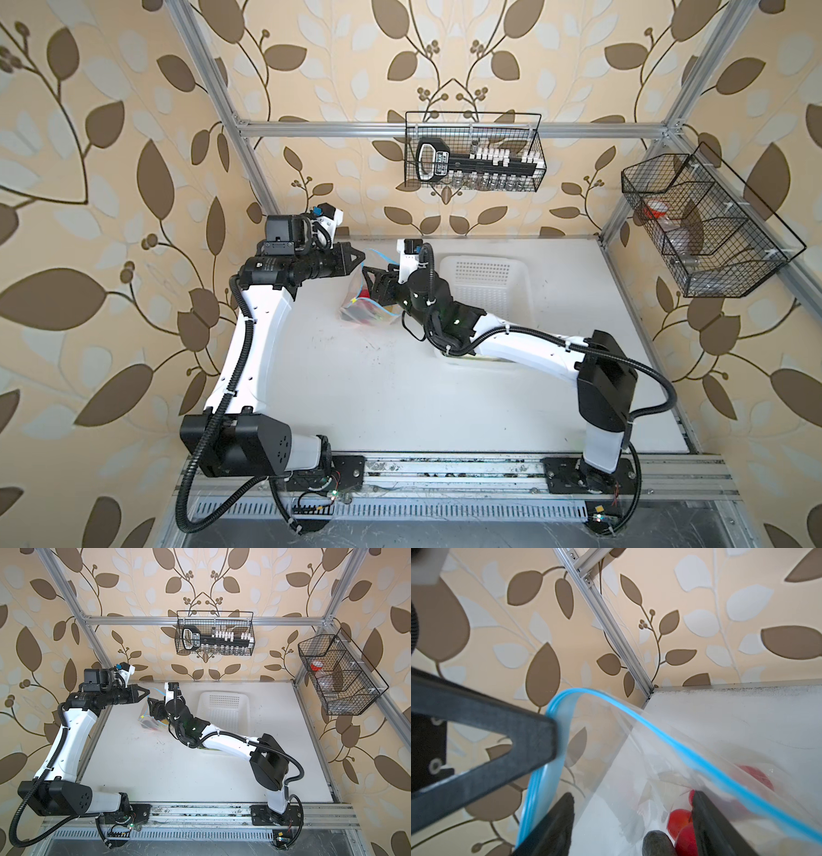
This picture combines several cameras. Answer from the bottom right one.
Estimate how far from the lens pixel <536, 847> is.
around 7 centimeters

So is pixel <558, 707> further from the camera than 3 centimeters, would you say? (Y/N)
Y

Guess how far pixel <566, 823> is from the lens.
around 9 centimeters

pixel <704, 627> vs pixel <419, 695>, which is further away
pixel <704, 627>

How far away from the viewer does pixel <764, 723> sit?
around 35 centimeters

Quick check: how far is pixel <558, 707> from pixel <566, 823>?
around 5 centimeters

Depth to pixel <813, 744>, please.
around 28 centimeters

